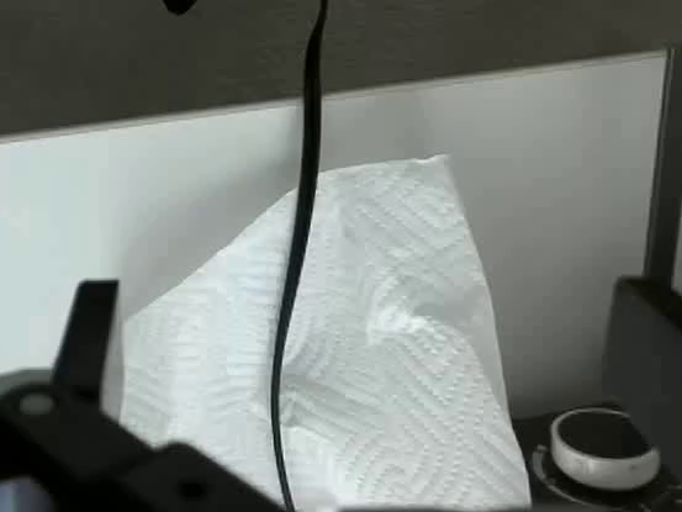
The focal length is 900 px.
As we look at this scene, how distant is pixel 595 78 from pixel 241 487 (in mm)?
384

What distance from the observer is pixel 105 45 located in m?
1.023

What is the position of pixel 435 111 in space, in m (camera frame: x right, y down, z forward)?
(0.042, -0.066, 0.424)

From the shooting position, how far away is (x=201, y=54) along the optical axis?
105.7 centimetres

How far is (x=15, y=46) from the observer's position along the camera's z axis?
3.253 feet

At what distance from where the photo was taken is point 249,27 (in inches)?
41.97

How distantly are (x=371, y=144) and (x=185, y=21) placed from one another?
691 mm

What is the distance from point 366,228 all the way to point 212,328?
8.1 cm

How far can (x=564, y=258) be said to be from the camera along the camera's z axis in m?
0.460

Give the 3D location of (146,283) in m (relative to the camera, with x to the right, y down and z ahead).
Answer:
(-0.089, 0.013, 0.404)

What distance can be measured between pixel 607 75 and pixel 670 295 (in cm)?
30.4

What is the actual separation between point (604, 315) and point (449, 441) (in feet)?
0.420

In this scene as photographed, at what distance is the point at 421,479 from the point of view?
0.392 meters

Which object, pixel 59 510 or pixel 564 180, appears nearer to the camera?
pixel 59 510

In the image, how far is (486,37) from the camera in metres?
1.156

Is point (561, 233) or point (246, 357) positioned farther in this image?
point (561, 233)

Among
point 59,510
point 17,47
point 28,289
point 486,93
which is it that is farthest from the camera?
point 17,47

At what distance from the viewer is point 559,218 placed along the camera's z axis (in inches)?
17.89

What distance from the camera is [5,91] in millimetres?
1001

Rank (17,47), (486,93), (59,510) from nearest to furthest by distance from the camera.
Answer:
(59,510) < (486,93) < (17,47)

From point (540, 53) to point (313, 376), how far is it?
0.876 m

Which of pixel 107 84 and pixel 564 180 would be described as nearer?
pixel 564 180

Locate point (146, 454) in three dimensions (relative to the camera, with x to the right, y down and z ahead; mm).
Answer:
(-22, 22, 99)
